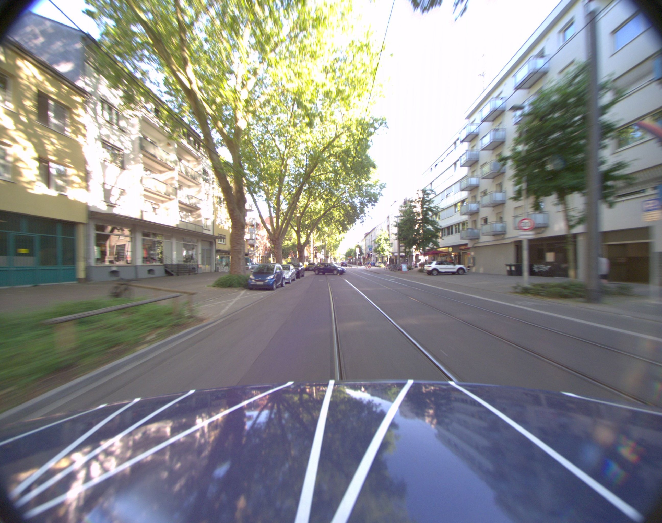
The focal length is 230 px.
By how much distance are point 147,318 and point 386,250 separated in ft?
184

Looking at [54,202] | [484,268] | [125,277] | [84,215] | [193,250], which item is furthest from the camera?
[193,250]

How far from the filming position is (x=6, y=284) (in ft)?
39.2

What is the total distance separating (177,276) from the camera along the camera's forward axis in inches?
865

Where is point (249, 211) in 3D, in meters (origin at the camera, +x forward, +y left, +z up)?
(44.35, 15.72, 10.10)

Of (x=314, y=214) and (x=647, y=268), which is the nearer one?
(x=647, y=268)

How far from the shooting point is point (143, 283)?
16.9 meters

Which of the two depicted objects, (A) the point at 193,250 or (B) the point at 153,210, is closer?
(B) the point at 153,210

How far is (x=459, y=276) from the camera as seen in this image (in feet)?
71.2

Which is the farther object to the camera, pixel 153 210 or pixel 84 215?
pixel 153 210

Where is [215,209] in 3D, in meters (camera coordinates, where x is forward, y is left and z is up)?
(31.87, 16.04, 7.50)

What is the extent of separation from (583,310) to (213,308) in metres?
12.7

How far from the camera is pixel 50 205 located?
13409 mm

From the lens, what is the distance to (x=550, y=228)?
1655 cm

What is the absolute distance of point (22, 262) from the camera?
1253 cm

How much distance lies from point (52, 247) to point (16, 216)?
2.19 meters

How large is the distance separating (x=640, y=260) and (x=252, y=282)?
22859 millimetres

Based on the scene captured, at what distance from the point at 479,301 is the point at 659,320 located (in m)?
4.27

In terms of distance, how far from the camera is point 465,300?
9656 mm

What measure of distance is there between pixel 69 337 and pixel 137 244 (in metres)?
18.9

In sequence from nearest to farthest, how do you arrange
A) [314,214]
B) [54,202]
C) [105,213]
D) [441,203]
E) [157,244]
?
[54,202], [105,213], [157,244], [441,203], [314,214]

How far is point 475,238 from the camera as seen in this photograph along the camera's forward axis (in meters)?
25.4

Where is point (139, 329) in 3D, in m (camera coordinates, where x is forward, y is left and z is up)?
(4.94, 4.10, -1.39)
